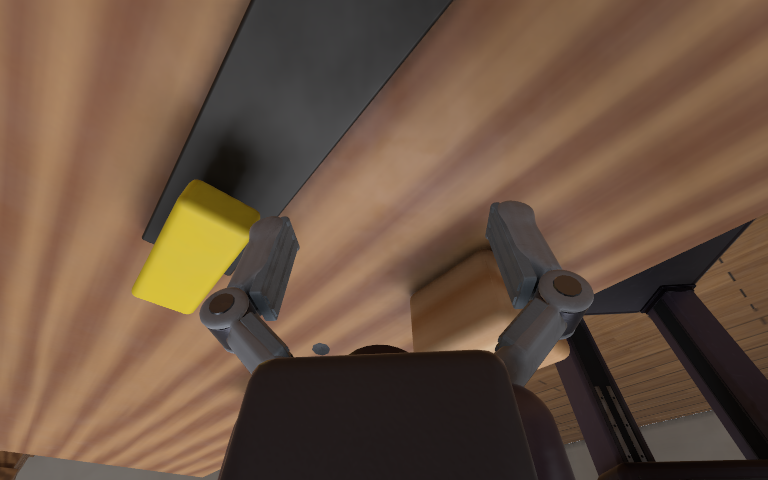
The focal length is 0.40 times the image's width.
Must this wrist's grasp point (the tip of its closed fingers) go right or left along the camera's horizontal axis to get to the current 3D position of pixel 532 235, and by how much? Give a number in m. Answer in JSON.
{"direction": "right", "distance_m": 0.043}

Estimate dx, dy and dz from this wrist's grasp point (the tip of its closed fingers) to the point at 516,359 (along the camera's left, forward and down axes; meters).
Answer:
(-0.028, -0.045, 0.033)

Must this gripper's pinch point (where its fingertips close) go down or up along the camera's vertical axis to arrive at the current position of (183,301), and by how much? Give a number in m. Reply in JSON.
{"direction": "down", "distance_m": 0.041}

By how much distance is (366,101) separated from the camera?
152mm

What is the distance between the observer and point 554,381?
212.2 cm

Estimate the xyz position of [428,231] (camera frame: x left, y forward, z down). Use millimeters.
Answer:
(-30, 220, -6)

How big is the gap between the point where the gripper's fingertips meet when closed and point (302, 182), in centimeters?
8.3

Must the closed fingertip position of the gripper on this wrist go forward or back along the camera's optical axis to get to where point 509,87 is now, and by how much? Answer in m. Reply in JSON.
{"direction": "forward", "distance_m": 0.035}

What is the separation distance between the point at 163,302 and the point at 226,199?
84 mm

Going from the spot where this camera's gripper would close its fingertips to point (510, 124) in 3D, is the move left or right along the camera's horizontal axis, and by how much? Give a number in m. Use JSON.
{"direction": "right", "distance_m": 0.063}

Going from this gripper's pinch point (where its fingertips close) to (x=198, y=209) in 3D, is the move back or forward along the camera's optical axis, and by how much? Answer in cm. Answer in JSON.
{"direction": "forward", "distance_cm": 2.4}

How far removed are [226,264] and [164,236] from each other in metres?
0.030

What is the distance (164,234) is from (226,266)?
0.031 metres

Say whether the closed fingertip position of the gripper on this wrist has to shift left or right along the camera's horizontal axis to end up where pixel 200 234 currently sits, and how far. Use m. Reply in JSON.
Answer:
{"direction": "left", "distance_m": 0.087}

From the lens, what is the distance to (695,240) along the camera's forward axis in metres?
0.227

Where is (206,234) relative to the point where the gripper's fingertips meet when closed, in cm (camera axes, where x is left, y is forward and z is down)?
(8.5, 3.3, 0.3)

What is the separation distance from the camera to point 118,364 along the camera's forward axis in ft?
1.163

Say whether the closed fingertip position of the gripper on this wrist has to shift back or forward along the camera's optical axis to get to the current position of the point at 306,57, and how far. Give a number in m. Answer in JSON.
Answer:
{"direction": "forward", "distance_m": 0.019}

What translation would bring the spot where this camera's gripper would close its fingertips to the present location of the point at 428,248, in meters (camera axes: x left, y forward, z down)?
(-0.029, 0.111, 0.012)

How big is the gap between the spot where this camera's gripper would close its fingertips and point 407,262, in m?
0.124
